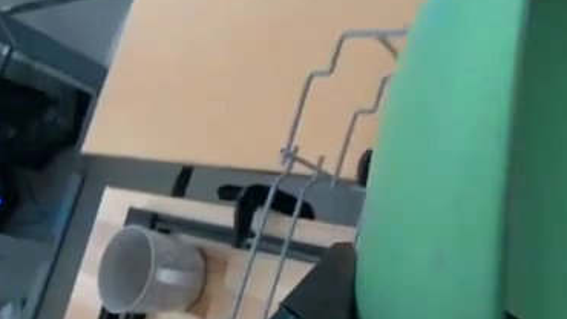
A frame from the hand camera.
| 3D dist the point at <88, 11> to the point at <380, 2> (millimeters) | 2792 |
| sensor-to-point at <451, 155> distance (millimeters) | 68 |
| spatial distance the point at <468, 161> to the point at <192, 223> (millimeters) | 650 |
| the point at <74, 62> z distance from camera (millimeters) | 2451 |
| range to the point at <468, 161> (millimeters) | 66 |
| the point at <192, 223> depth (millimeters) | 693 |
